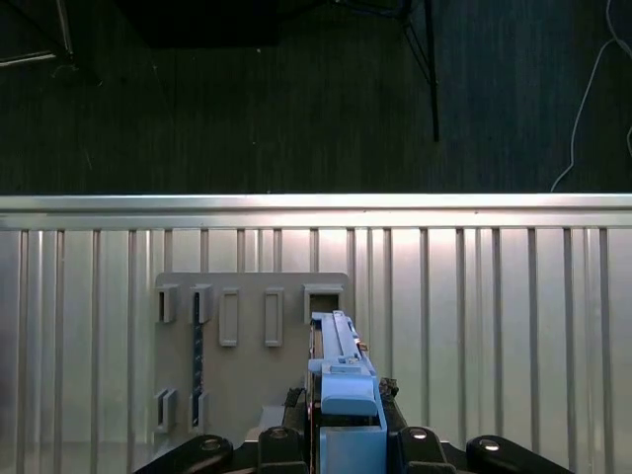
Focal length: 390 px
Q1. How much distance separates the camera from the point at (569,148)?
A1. 1.263 metres.

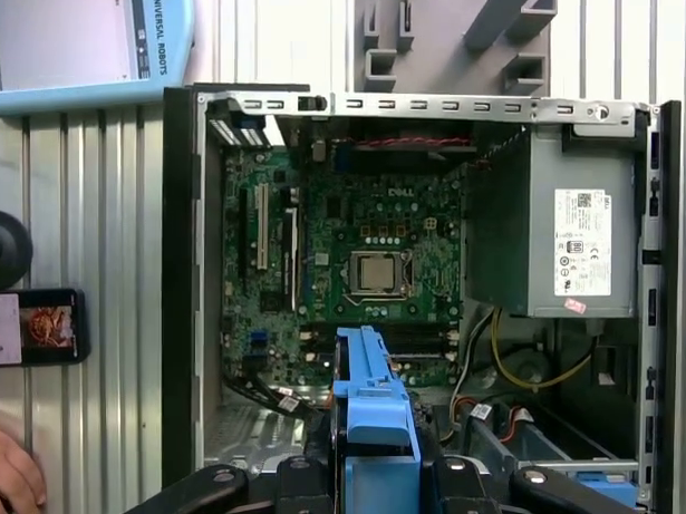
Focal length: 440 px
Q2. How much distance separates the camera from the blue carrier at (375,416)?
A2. 0.130 metres.

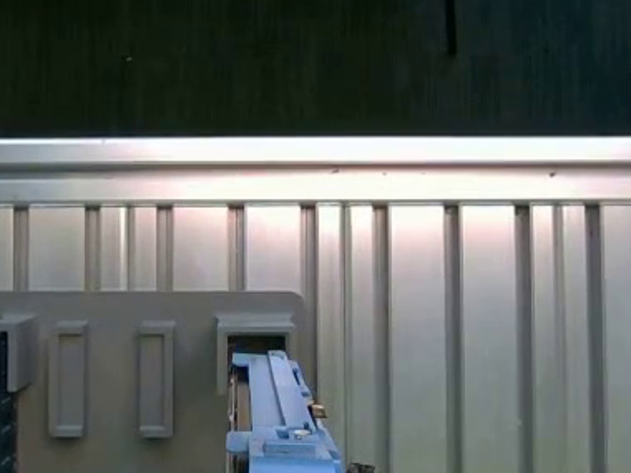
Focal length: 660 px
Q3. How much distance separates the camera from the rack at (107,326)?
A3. 0.340 metres.

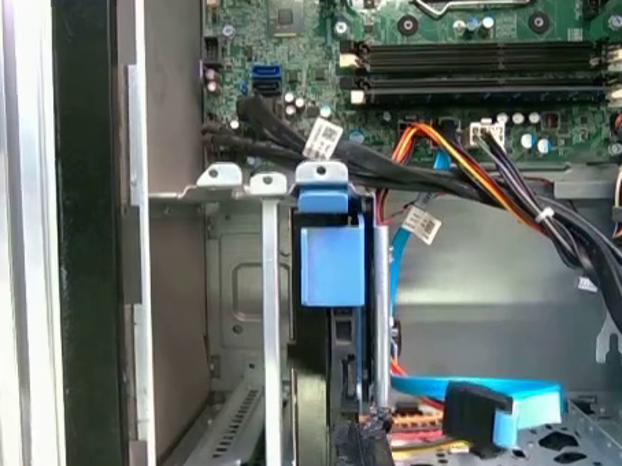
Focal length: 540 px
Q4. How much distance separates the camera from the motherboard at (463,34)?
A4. 0.310 metres.

